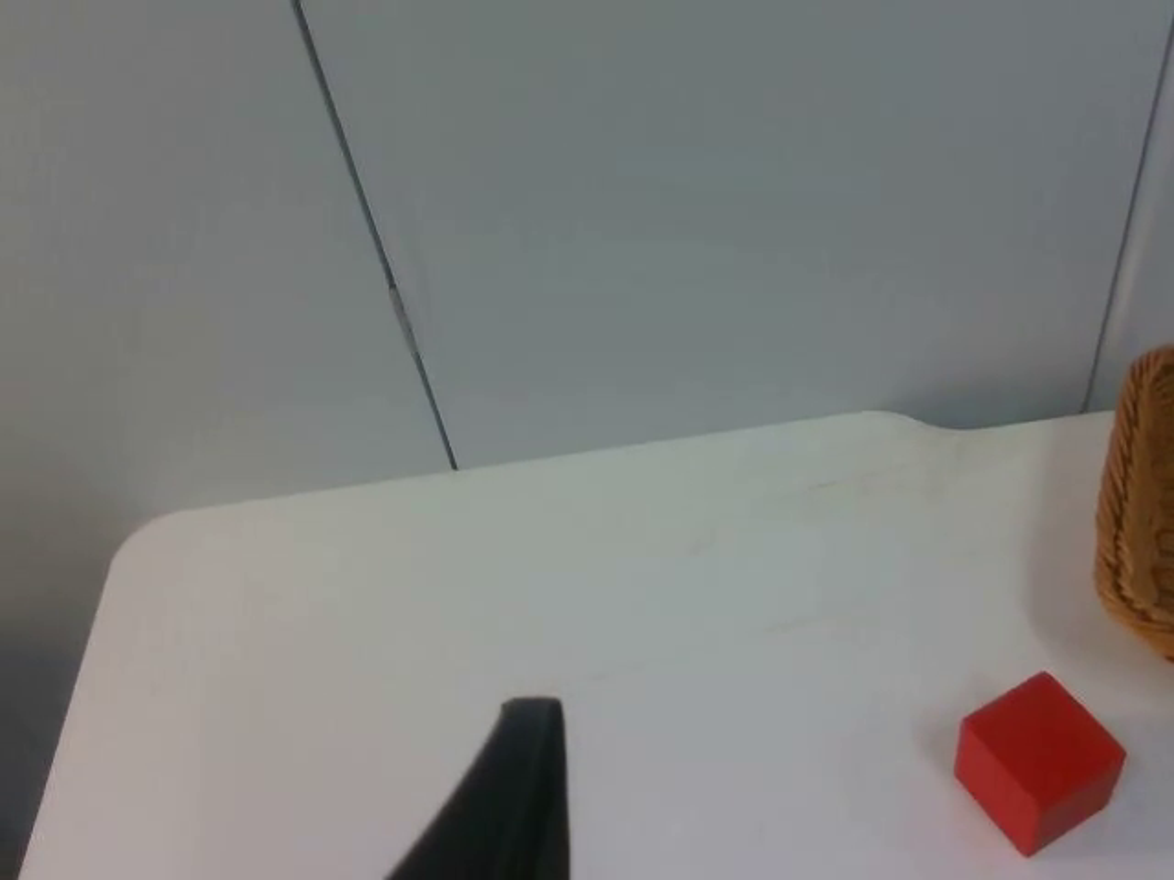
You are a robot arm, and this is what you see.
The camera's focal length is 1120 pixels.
[request] check: width of the red cube at column 1039, row 759 < 0.1m? (yes/no)
[reply] yes
[request] From where this photo was taken, how far away is the red cube at column 1039, row 759? (Unit: m) Number only.
[reply] 0.472
